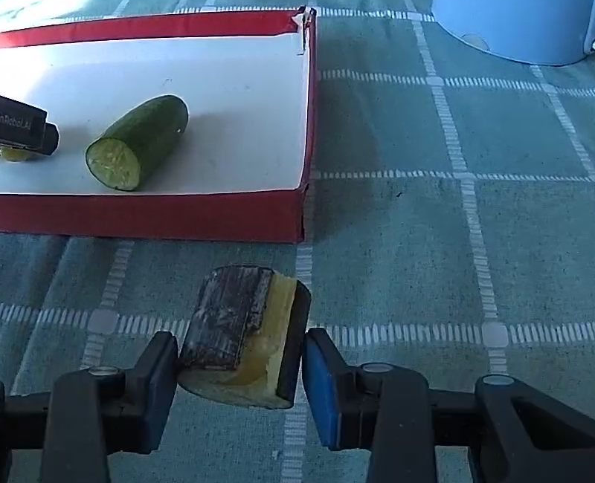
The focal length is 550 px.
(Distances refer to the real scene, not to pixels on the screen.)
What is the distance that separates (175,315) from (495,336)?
0.14 meters

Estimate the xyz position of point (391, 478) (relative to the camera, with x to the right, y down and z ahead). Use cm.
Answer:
(1.2, 3.0, 6.6)

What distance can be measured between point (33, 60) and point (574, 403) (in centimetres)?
42.5

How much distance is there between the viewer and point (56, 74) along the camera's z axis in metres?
0.38

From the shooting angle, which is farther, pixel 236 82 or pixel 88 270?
pixel 236 82

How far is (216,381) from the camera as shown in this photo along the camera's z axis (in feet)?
0.41

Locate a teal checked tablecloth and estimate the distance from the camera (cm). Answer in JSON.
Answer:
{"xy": [578, 199], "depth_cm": 29.1}

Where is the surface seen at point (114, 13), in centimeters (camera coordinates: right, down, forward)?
(-16.3, -20.6, 45.4)

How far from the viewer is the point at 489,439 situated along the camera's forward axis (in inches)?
3.14

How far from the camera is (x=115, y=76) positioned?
36.9cm

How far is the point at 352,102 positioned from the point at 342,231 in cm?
11.4

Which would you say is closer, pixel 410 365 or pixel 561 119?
pixel 410 365

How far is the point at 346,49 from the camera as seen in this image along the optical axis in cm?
40.0

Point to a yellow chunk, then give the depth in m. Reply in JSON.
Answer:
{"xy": [253, 343], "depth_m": 0.127}

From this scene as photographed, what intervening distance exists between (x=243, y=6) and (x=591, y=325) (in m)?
0.37

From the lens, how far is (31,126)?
227 millimetres

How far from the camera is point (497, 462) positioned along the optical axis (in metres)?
0.07

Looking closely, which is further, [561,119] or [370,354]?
[561,119]

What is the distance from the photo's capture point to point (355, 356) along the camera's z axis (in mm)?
233
